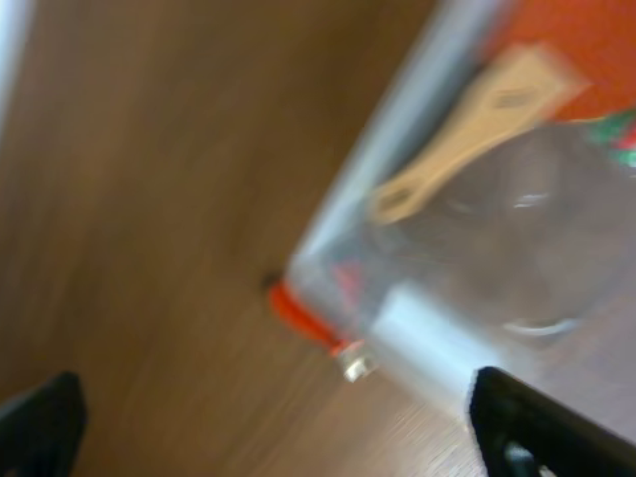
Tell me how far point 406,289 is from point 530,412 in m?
0.249

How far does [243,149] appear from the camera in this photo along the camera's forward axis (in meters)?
0.335

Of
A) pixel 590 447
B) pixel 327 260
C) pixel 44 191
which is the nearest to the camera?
pixel 590 447

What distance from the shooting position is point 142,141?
0.360 meters

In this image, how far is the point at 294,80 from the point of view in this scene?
31.0 centimetres

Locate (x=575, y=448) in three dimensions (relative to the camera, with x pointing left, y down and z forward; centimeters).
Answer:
(-3.8, 3.1, 6.7)

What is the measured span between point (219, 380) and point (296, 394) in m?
0.077

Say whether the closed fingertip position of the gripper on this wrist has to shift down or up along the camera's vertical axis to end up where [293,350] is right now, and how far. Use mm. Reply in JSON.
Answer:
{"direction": "down", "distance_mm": 61}

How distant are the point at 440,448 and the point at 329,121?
0.882 feet

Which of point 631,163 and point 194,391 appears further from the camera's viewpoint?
point 194,391

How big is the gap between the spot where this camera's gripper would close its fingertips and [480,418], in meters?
0.044

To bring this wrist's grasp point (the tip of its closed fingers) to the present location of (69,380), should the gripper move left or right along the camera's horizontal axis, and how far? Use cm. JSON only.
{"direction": "left", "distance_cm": 4.4}

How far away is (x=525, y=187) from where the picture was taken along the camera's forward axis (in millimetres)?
285

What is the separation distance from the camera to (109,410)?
0.459 m

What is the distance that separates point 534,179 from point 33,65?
42.8 cm

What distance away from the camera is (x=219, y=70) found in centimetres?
32.4

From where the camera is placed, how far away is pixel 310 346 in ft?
1.184

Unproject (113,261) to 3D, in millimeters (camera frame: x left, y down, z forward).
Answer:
(200, 23, 404)

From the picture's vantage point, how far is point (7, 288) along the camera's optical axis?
0.463 meters

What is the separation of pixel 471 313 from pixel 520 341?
0.037 m

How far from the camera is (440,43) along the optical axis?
0.277 m

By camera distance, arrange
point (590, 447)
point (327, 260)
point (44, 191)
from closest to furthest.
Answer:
point (590, 447) → point (327, 260) → point (44, 191)

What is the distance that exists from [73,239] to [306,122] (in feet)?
0.888

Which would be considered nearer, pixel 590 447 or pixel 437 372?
pixel 590 447

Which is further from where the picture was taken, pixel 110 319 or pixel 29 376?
pixel 29 376

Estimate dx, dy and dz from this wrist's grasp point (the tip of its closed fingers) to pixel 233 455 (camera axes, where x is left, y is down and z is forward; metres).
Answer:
(0.075, 0.180, 0.323)

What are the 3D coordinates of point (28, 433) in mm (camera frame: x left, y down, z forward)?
(51, 34, 70)
